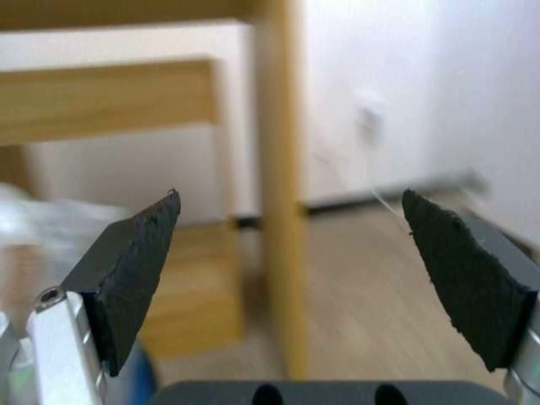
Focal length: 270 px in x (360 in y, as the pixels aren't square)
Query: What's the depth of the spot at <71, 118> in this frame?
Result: ~475mm
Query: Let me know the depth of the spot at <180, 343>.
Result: ~608mm
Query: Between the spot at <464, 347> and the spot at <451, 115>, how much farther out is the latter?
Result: ~586mm
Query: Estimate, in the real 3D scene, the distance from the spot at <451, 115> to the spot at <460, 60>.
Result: ~167mm
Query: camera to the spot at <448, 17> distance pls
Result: ~1064mm
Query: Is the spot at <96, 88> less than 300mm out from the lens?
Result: no
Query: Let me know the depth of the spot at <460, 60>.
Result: ~1112mm
